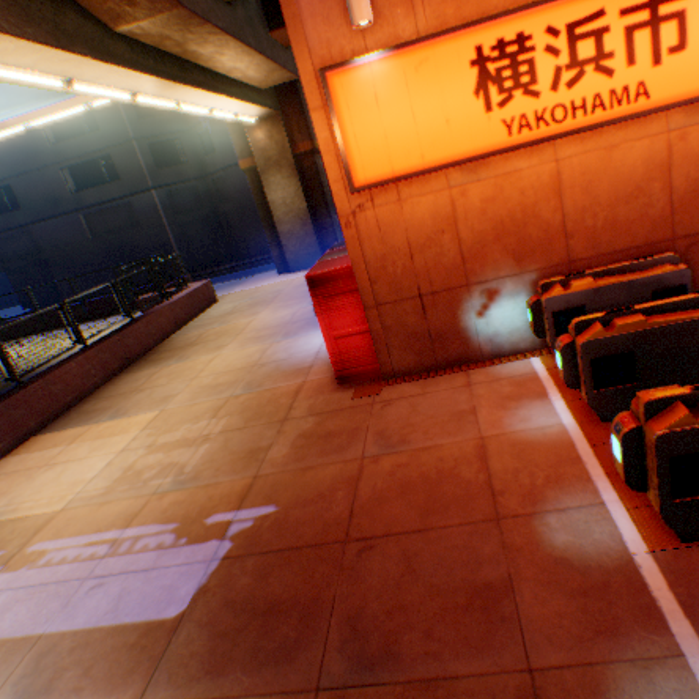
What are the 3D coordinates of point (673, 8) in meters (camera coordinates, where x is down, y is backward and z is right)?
(-4.21, -6.00, 4.01)

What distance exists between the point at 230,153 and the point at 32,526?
28426 millimetres

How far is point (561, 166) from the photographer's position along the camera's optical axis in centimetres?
698

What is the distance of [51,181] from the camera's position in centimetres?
3372

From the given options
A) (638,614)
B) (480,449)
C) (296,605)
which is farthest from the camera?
(480,449)

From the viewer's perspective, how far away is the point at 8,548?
6852 mm

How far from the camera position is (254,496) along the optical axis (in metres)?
6.34

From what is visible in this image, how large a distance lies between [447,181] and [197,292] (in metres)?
13.5

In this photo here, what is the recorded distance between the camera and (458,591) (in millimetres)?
4124

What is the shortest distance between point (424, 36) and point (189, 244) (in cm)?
3081

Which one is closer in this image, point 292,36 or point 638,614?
point 638,614

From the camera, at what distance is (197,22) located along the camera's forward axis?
10081mm

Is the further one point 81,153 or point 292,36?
point 81,153

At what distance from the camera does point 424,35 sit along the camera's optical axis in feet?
21.9

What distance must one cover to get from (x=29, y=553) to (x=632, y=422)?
7.12m

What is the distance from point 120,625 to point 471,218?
259 inches

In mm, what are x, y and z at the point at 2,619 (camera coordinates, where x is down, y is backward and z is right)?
(2840, -5511, -3629)

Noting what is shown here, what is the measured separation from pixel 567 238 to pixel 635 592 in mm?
5173

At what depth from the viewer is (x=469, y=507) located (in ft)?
16.5

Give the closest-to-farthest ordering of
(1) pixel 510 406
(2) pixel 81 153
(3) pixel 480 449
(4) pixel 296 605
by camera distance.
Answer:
(4) pixel 296 605 → (3) pixel 480 449 → (1) pixel 510 406 → (2) pixel 81 153

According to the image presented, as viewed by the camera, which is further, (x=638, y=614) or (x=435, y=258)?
(x=435, y=258)

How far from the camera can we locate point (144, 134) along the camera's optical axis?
3236cm

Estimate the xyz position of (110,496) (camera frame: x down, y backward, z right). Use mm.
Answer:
(2106, -7409, -3385)
